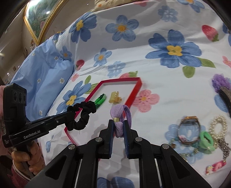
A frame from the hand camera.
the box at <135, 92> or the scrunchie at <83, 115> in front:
the scrunchie
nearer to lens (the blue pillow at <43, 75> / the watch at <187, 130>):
the watch
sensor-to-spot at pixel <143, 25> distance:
32.7 cm
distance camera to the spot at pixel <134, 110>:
24.3 cm
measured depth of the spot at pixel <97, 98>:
37.2 cm
